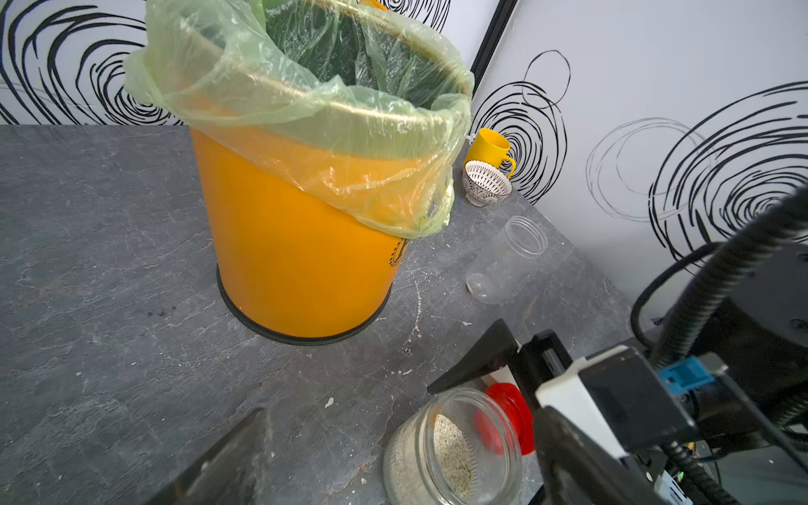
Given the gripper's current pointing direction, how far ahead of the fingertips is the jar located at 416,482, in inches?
2.0 inches.

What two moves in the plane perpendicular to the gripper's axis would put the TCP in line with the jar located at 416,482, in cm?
1.1 centimetres to the right, 14.4 centimetres down.

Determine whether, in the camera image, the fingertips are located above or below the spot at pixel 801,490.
Above.

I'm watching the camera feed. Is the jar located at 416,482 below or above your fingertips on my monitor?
Below.

